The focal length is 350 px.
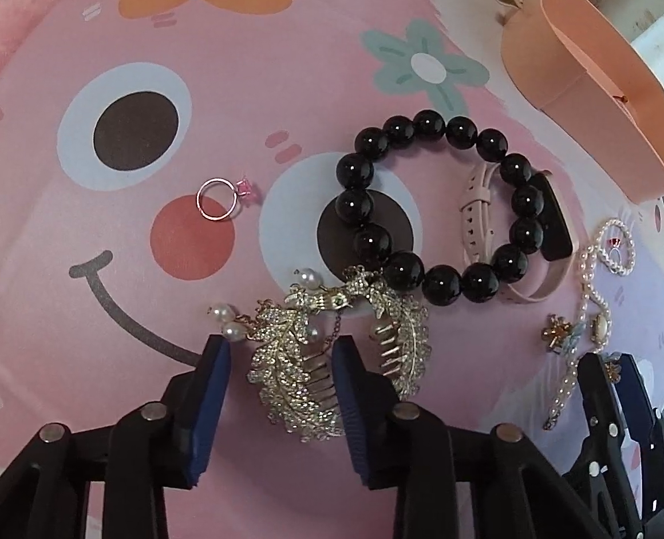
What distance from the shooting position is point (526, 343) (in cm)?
15.7

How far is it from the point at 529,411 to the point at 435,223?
0.11 metres

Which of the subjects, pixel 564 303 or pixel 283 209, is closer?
pixel 283 209

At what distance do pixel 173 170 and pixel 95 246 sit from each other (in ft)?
0.15

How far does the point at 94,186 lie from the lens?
12.3 cm

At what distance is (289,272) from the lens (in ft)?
0.45

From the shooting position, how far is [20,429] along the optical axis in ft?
0.33

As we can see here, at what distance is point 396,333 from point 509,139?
12.6 cm

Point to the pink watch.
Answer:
(478, 210)

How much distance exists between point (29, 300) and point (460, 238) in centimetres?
19.7

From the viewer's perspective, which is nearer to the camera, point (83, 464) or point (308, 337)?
point (83, 464)

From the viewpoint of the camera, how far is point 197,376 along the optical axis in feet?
0.30

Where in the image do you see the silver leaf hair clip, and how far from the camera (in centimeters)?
(292, 376), 12.6 centimeters

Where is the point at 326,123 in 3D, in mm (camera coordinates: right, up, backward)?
(-1, 65, -148)

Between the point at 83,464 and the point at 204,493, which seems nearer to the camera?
the point at 83,464

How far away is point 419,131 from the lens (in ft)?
0.48

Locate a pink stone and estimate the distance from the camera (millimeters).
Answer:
(216,198), 134 millimeters

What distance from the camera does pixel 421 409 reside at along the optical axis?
0.08 m

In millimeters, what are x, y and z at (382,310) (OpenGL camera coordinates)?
(20, -16, -137)

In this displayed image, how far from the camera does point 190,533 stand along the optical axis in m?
0.11

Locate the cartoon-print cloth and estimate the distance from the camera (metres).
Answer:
[34, 290], 0.112 metres
